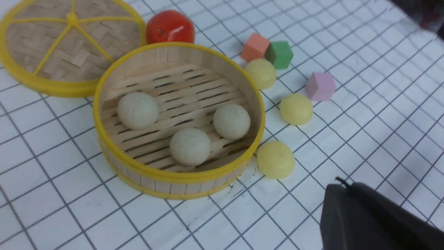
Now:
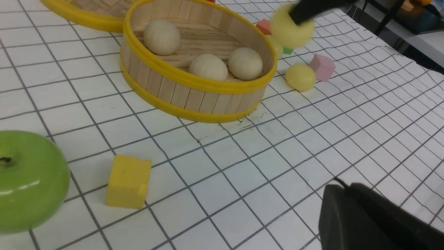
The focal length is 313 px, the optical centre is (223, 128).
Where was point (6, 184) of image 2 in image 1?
out of view
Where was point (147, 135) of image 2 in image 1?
[135, 232]
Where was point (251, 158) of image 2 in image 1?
[243, 235]
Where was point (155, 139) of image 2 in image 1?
[144, 236]
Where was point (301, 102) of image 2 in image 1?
[298, 139]
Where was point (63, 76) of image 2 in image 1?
[44, 176]
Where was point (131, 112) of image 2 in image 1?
[117, 206]
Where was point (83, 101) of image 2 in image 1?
[68, 204]
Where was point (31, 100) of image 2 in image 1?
[17, 216]
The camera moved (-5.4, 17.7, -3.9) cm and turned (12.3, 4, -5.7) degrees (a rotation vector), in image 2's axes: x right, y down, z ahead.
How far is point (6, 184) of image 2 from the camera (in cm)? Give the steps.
Same point in image 1: out of view, so can't triangulate
Estimated depth ≈ 21.1 cm
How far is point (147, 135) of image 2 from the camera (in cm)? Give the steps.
Same point in image 1: (135, 232)
Lens distortion: small
With the camera's turn undone = (135, 232) rotated by (-12.3, -4, 5.7) degrees = (86, 305)
Shift in y = 305 - 135 = 170 px
Pixels from centre = 305 - 128 = 177 px
Depth = (focal length * move down - pixels from centre * move ahead) / shift = (313 * 17.7 - 177 * (-3.9)) / 170 = (5540.1 - (-690.3)) / 170 = 6230.4 / 170 = 36.6 cm
